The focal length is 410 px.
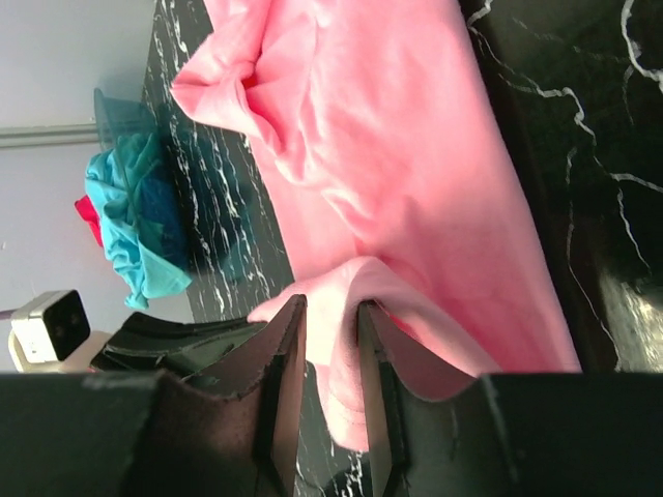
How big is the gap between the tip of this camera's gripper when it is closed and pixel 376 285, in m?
0.024

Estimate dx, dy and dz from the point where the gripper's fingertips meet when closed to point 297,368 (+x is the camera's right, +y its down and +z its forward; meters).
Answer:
(-0.009, 0.014, -0.031)

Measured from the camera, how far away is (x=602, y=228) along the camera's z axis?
5.53 inches

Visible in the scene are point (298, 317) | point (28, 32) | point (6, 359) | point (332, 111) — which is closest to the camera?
point (298, 317)

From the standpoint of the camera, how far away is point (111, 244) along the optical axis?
0.623 m

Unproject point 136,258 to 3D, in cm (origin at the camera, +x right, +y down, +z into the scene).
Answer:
(-30.4, 0.8, 61.5)

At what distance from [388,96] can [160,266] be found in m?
0.523

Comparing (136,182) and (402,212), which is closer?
(402,212)

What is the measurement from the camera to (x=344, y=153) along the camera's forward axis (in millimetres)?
205

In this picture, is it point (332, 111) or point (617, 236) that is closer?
point (617, 236)

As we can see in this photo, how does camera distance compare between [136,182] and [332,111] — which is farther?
[136,182]

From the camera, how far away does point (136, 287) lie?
2.147ft

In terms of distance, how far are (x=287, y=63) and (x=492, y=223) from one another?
0.497 feet

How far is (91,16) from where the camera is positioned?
533 millimetres

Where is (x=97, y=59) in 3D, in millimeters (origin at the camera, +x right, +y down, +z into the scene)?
(-368, -300, 620)

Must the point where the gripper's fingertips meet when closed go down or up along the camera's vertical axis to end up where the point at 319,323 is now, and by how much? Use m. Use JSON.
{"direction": "down", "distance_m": 0.021}

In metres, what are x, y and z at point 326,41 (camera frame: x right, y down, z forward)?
(-0.004, -0.099, 0.189)

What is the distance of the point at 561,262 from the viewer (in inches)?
6.10

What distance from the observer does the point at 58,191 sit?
77.4cm

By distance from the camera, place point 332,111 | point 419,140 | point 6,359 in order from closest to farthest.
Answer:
point 419,140, point 332,111, point 6,359

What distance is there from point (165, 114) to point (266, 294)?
1.270 ft

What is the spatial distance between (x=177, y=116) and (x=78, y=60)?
19.3cm

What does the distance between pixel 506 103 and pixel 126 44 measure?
2.105ft

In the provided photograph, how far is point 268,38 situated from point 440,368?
0.232m

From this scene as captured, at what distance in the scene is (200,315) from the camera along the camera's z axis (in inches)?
29.07

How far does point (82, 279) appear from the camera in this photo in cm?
76.9

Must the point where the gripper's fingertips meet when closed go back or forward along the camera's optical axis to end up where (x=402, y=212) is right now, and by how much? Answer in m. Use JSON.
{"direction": "forward", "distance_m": 0.052}
